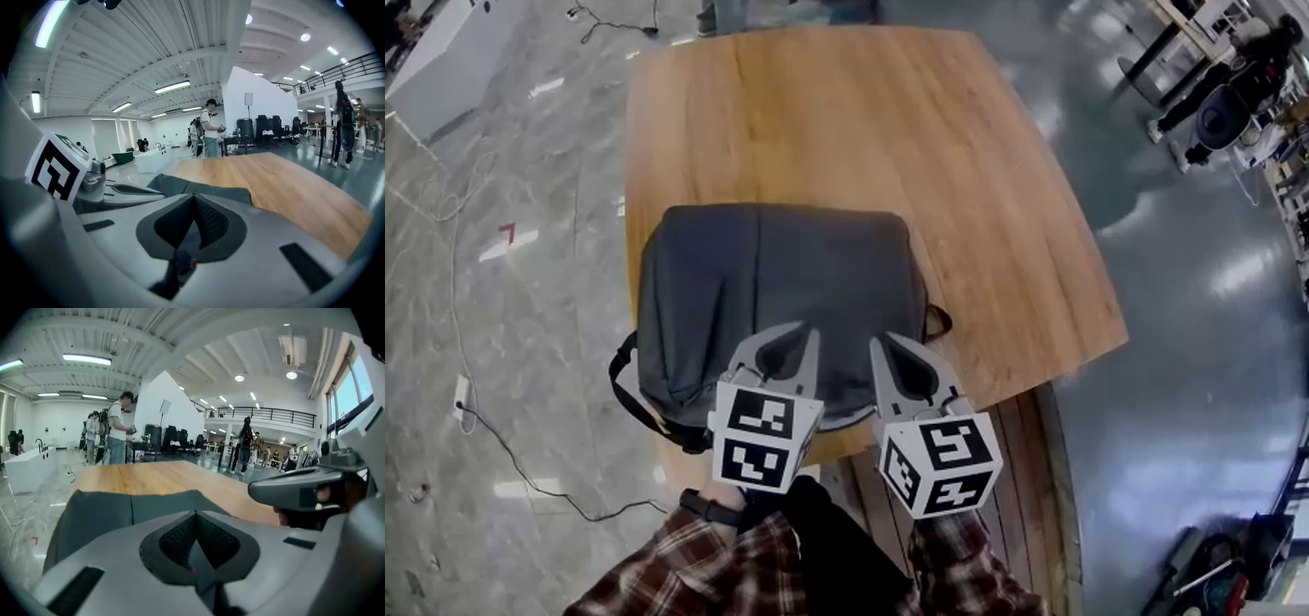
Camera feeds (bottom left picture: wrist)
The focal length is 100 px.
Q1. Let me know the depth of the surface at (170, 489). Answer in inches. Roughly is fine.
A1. 20in

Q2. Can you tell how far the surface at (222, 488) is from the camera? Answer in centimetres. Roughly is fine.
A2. 60cm

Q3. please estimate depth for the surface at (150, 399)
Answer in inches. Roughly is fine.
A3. 121in

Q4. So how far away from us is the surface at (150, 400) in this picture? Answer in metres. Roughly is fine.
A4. 3.08m

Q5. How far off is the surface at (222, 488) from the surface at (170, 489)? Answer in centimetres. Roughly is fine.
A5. 32cm

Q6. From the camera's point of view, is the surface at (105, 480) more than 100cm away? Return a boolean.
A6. false

